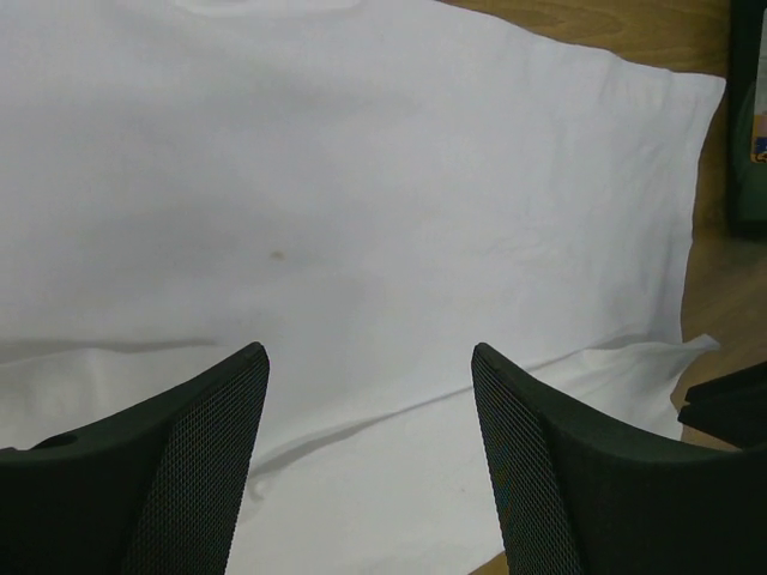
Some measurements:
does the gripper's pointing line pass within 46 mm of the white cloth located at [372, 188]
yep
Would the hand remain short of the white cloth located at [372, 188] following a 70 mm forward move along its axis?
yep
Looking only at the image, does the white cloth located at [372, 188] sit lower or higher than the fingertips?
higher
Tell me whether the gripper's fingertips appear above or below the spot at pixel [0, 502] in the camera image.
above
